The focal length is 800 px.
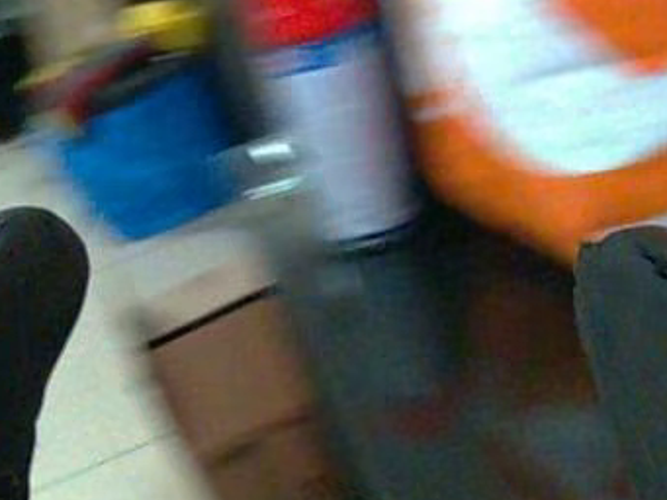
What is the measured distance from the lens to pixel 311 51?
439mm

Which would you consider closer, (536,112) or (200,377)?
(536,112)

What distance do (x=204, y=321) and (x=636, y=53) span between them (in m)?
0.768

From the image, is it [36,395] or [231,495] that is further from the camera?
[231,495]

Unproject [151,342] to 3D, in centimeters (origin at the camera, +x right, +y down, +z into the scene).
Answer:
(-24.3, 12.4, 105.1)

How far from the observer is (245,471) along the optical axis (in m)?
0.964

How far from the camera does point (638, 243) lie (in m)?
0.091

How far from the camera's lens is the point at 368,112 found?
46.9 centimetres

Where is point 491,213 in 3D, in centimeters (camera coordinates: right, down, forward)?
(8.6, -2.0, 44.6)

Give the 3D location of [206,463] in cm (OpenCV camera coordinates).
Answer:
(-14.9, 24.9, 93.3)

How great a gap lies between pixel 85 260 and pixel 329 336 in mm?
377

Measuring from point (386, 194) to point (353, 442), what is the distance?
6.46 inches

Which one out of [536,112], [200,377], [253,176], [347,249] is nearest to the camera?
[536,112]

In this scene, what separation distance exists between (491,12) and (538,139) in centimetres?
6.5

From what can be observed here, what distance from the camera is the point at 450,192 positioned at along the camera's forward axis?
1.532 feet

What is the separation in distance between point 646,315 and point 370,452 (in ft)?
1.080

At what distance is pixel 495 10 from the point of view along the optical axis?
351 mm

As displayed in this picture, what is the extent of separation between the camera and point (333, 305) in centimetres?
49.0

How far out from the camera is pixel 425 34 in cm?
39.2

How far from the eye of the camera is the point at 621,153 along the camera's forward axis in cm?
37.1

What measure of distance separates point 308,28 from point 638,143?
180 mm

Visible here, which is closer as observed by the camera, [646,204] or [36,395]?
[36,395]

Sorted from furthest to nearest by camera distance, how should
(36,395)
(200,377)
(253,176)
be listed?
(200,377)
(253,176)
(36,395)
